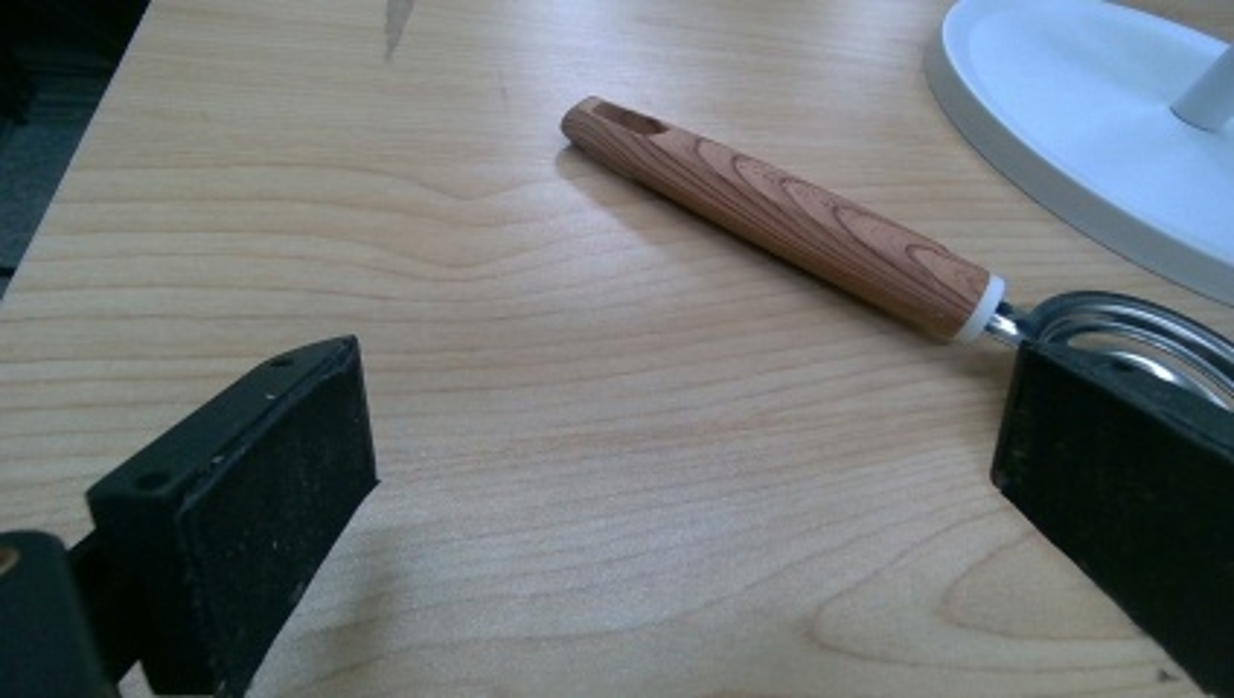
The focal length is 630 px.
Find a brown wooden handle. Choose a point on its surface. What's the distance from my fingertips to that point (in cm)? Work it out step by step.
Where the fingertips would meet: at (673, 360), depth ≈ 11.2 cm
Brown wooden handle: at (828, 237), depth ≈ 15.4 cm
Forward = object depth - fingertip depth = 15.4 - 11.2 = 4.2 cm
Right of the fingertips ≈ 4.2 cm
Down from the fingertips ≈ -2.9 cm
Straight-line distance = √(forward² + right² + down²) = √(4.2² + 4.2² + (-2.9)²) = 6.6 cm
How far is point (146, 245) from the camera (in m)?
0.14
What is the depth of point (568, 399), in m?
0.13
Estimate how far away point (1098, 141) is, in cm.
22.5
